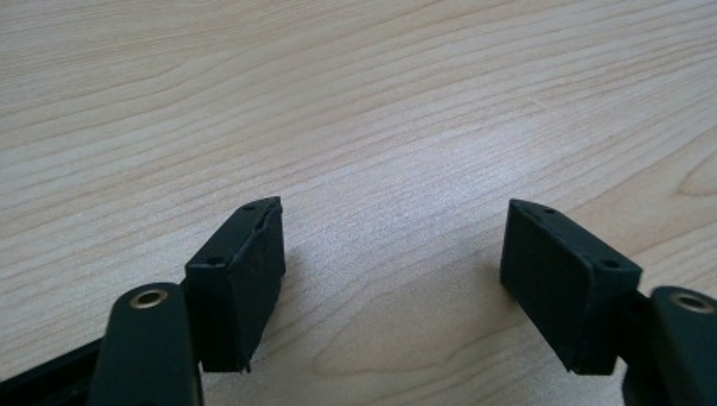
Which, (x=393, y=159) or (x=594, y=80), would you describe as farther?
(x=594, y=80)

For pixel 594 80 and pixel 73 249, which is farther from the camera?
pixel 594 80

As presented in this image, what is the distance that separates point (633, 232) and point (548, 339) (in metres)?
0.063

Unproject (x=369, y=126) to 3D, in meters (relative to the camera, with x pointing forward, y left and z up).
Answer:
(0.134, -0.004, 0.028)

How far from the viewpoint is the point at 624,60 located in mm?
154

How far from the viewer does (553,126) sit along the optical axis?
0.135m

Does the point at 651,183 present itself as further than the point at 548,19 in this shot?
No

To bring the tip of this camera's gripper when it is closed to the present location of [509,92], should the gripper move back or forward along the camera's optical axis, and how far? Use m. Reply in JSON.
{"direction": "forward", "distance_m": 0.030}

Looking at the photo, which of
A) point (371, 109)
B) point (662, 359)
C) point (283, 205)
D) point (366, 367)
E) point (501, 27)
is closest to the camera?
point (662, 359)

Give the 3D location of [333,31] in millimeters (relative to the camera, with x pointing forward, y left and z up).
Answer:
(162, 11, 76)

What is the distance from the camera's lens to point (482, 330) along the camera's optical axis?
0.098 metres

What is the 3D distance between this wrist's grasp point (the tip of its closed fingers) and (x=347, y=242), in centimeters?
1.4

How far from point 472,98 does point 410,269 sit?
7.5 cm

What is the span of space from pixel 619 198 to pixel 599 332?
0.241 feet

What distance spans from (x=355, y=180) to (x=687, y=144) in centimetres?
12.0

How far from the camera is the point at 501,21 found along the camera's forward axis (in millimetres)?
167

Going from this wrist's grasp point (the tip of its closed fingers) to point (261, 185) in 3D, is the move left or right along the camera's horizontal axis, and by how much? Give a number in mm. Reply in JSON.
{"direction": "left", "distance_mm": 42}

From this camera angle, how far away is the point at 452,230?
113mm

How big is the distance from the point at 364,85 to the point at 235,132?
0.173 ft

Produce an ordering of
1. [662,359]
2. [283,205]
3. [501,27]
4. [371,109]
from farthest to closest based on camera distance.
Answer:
1. [501,27]
2. [371,109]
3. [283,205]
4. [662,359]

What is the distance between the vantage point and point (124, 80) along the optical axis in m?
0.146

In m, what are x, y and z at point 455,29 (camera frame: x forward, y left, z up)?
(0.163, -0.043, 0.078)

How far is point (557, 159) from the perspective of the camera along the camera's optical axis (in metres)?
0.127

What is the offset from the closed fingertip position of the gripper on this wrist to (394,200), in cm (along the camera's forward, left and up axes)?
(0.5, -0.2, 0.8)

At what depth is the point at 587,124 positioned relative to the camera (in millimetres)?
135

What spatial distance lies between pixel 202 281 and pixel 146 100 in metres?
0.108

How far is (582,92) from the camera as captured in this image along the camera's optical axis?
144mm
